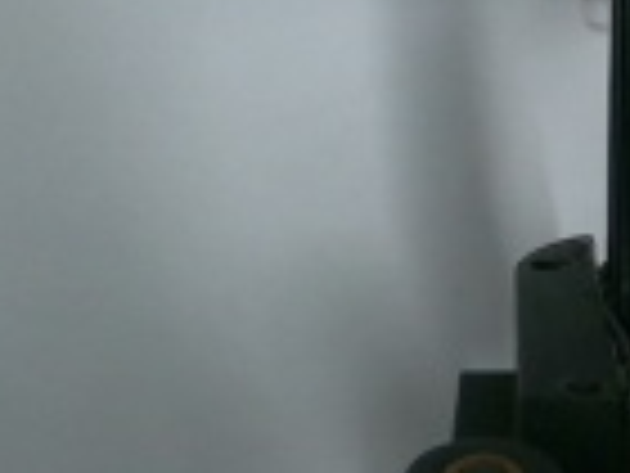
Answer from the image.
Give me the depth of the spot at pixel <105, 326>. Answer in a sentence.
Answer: The estimated depth of the spot at pixel <105, 326> from the camera is 0.140 meters.
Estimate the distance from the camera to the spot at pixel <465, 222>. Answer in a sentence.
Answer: Measured from the camera, the spot at pixel <465, 222> is 0.144 meters away.
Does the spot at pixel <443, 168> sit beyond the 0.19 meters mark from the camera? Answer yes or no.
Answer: No
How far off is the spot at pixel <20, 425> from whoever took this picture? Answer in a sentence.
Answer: The spot at pixel <20, 425> sits 0.141 meters from the camera.
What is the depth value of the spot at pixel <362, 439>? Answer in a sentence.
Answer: Seen from the camera, the spot at pixel <362, 439> lies at a depth of 0.141 meters.
